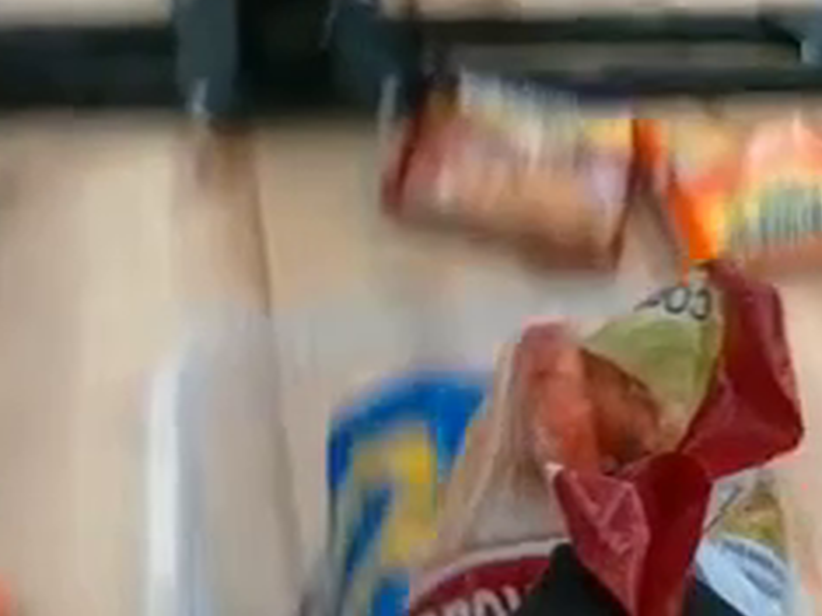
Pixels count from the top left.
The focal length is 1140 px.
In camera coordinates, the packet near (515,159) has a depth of 625 millimeters.
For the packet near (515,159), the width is 130 millimeters.
